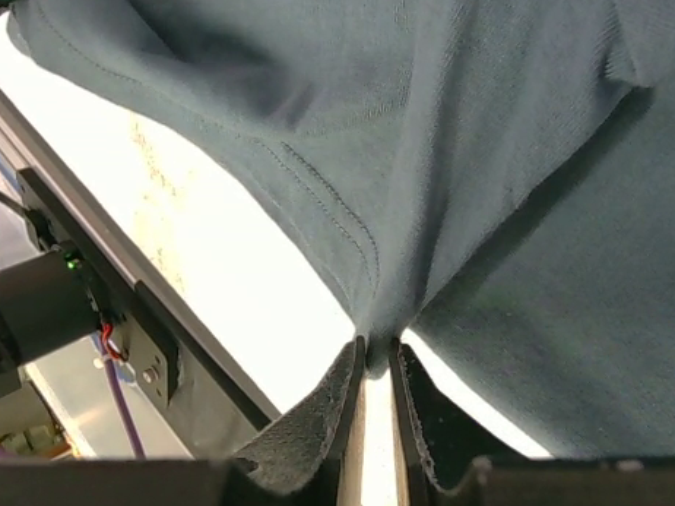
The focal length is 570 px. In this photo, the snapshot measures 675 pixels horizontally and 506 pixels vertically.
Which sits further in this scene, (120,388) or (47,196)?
(120,388)

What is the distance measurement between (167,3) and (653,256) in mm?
156

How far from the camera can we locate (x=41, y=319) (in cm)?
37.1

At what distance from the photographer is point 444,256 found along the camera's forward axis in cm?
13.5

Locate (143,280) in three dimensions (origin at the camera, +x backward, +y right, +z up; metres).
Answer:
(-0.365, -0.119, -0.017)

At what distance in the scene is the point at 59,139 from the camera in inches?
14.50

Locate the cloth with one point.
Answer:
[376,350]

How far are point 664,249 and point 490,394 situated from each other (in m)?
0.064

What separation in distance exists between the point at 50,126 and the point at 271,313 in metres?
0.216

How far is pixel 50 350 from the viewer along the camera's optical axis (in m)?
0.383

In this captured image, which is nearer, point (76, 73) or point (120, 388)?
point (76, 73)

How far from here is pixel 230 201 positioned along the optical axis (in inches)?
9.48

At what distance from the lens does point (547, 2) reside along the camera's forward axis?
10.0cm

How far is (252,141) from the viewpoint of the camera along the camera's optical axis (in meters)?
0.187

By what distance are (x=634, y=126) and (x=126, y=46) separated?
5.67 inches

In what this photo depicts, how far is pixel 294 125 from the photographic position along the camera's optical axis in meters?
0.158

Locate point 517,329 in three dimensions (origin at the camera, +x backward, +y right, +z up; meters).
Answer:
(-0.141, 0.046, -0.019)

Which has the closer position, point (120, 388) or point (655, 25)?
point (655, 25)
